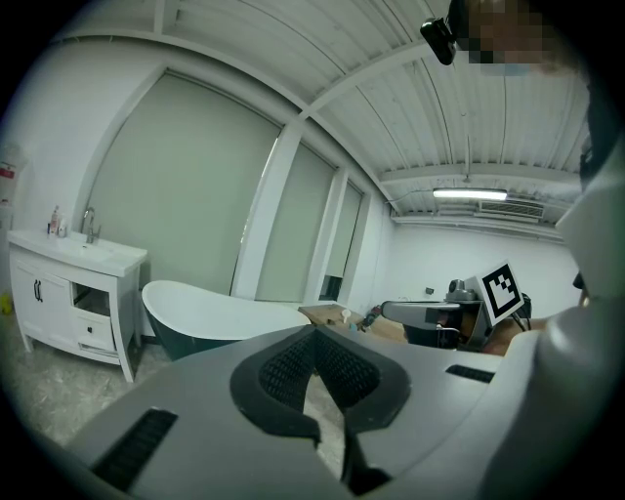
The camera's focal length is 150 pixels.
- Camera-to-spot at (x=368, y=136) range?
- 5.6ft.
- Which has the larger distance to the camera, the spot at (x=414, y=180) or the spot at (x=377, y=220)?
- Farther: the spot at (x=377, y=220)
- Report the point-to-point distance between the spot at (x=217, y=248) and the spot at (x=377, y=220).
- 9.2ft or so.
